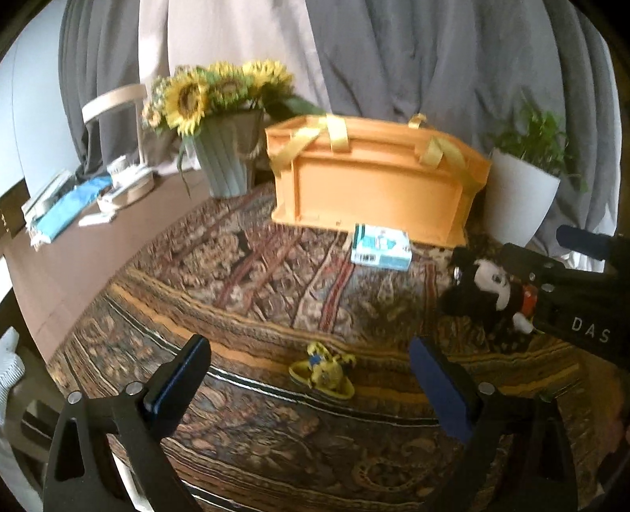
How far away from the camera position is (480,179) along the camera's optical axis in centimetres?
24.6

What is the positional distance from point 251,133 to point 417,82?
34.4 cm

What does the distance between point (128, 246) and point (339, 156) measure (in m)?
0.36

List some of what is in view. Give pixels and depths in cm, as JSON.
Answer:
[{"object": "rug", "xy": [240, 282], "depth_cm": 27.0}, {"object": "yellow toy", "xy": [323, 373], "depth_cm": 15.8}]

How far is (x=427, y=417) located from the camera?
0.492 ft

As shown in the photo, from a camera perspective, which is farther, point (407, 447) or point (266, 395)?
point (266, 395)

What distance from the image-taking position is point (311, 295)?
0.26 m

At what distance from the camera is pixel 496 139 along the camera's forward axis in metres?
0.29

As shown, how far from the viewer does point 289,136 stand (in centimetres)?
27.2

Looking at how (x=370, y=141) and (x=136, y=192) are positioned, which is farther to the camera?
(x=136, y=192)

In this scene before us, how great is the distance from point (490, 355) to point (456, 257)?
0.384ft

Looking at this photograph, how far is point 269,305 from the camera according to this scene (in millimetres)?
244

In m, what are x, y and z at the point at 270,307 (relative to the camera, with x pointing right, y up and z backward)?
(-0.045, -0.051, -0.243)

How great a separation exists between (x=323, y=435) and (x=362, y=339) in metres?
0.10

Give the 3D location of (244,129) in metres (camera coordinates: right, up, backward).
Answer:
(-0.119, 0.218, -0.372)

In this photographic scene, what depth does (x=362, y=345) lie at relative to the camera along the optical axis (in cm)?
20.9

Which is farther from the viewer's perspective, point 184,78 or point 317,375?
point 184,78

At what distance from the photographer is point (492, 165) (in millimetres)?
316
